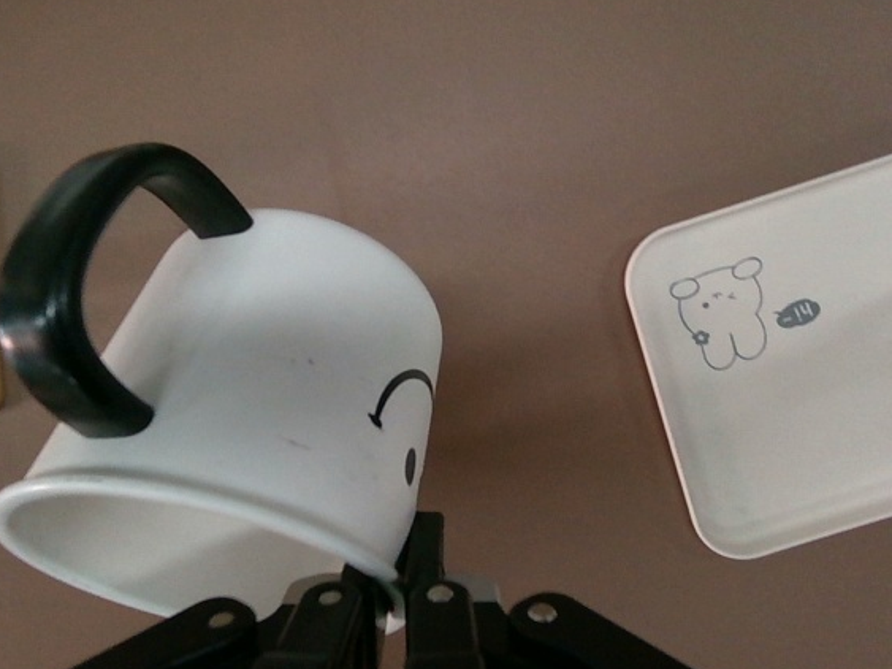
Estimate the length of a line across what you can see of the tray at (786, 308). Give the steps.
True size ≈ 22.0 cm
Edges: (776, 193), (873, 520)
Apparent size = √((873 - 776)² + (520 - 193)²) = 341 px
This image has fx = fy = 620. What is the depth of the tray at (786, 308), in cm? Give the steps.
Depth = focal length · true size / apparent size = 620 · 22.0 / 341 = 40.0 cm
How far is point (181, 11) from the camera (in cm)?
36.7
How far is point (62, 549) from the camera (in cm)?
14.5
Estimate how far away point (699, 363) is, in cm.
38.5
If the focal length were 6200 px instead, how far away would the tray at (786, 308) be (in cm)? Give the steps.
Depth = focal length · true size / apparent size = 6200 · 22.0 / 341 = 400.0 cm
